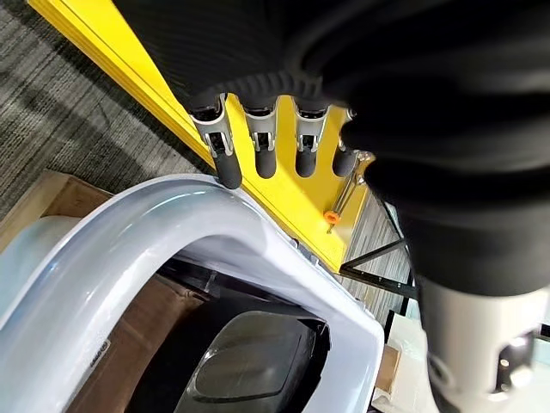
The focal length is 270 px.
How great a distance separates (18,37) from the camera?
0.370 m

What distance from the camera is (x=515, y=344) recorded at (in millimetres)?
69

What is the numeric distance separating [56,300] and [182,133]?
342mm

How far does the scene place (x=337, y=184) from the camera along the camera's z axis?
2.510 ft

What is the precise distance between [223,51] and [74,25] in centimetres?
31.8

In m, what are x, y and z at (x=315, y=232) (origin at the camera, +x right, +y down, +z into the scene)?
(0.091, 0.028, 0.697)

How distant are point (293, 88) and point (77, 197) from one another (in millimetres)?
330

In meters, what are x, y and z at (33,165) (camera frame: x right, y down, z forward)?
(-0.372, -0.085, 0.405)

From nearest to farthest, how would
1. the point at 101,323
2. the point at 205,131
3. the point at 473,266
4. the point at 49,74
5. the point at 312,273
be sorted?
the point at 473,266
the point at 101,323
the point at 205,131
the point at 312,273
the point at 49,74

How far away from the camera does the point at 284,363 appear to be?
30.0 centimetres

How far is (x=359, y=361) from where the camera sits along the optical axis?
1.218 feet

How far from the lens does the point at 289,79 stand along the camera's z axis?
0.236 ft

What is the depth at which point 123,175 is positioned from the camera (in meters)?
0.502

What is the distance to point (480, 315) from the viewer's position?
0.067m

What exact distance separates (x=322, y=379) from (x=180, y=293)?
295mm

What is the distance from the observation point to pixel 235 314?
0.522ft

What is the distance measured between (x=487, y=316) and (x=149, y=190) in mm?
113

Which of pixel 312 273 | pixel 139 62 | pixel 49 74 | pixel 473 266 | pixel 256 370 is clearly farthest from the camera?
pixel 49 74

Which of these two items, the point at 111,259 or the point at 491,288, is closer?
the point at 491,288

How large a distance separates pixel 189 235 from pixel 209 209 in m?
0.014

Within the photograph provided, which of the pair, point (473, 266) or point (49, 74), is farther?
point (49, 74)

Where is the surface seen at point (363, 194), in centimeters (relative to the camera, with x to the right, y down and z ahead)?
(27.4, -9.1, 89.6)

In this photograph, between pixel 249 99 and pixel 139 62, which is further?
pixel 139 62
